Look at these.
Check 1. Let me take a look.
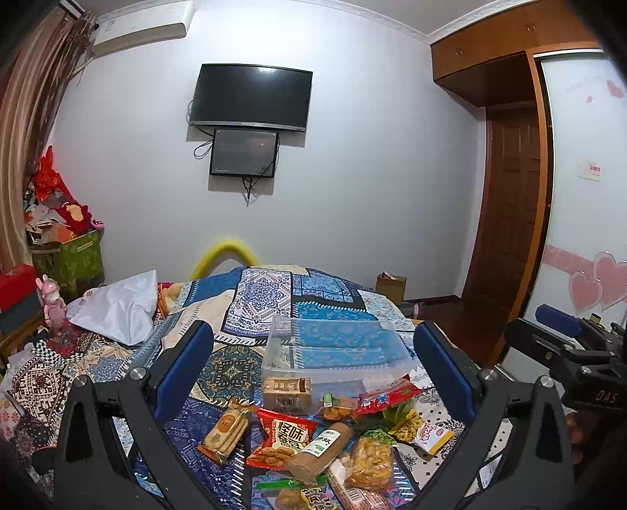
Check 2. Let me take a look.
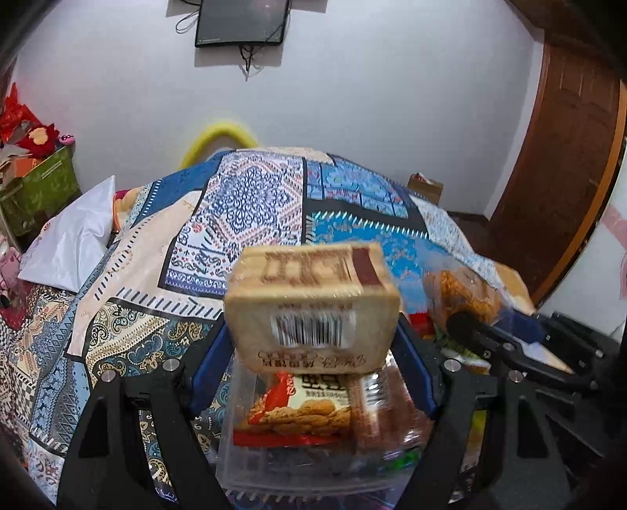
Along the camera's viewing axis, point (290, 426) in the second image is 10 cm out.
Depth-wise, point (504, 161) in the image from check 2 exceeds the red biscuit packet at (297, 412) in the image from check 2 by 132 cm.
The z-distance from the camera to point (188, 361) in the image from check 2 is 7 cm.
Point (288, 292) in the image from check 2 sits 9 cm from the camera.
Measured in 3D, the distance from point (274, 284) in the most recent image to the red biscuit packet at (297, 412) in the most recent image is 7 cm.
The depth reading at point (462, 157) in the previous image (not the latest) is 175 cm.
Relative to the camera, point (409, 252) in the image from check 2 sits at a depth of 32 cm.
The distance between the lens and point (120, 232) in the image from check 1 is 124 cm.
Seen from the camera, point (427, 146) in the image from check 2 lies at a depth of 128 cm.
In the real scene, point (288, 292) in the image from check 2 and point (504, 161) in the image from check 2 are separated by 221 cm, point to point.
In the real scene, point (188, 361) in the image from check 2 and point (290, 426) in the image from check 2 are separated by 7 cm, point to point.
